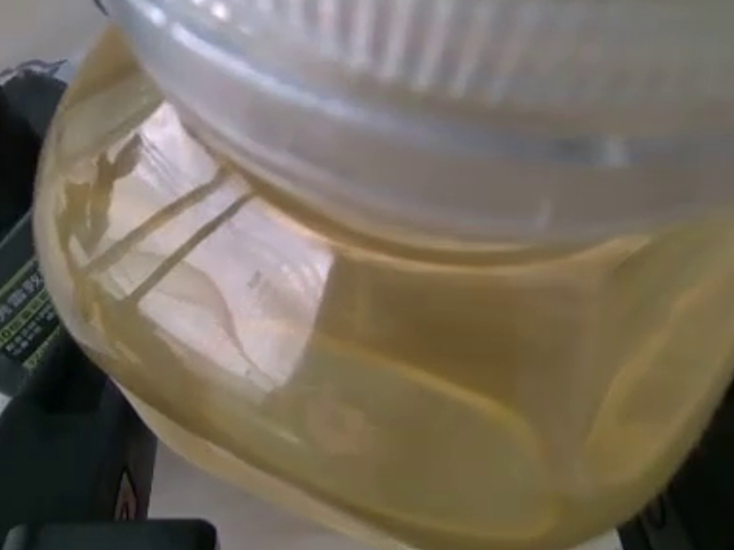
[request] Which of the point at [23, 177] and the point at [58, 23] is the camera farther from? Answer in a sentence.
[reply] The point at [58, 23] lies farther out.
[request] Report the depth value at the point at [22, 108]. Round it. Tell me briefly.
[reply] Looks like 11 cm.
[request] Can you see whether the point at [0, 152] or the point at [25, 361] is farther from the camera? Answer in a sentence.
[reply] It's the point at [25, 361].
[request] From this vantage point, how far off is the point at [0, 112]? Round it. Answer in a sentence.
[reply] I'd estimate 10 cm.
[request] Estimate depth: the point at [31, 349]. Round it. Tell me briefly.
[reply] Depth: 12 cm.
